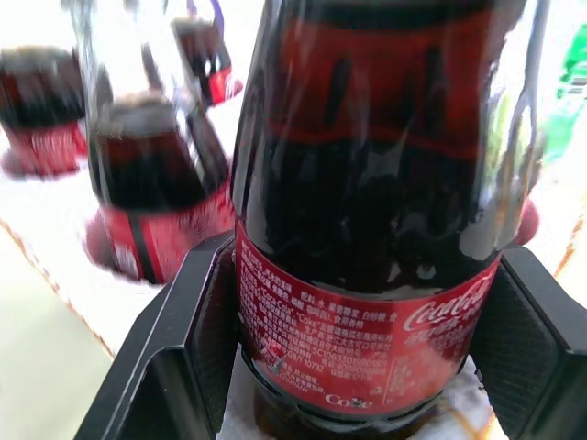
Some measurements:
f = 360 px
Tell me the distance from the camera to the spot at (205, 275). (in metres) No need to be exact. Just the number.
0.07

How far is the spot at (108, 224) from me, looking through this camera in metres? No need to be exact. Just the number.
0.11

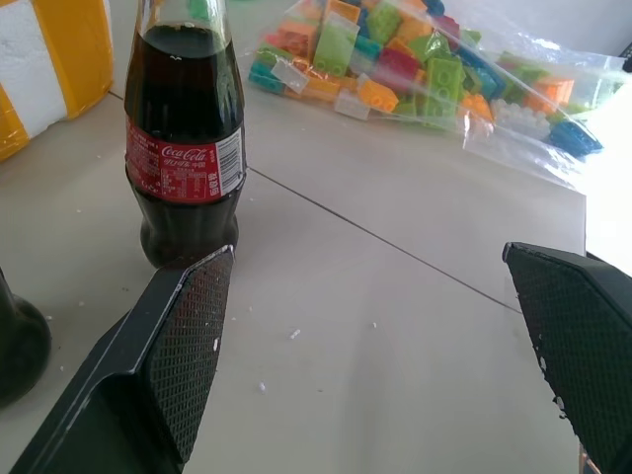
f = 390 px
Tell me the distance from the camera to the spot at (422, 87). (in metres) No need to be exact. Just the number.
0.40

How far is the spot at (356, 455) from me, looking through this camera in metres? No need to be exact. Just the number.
0.20

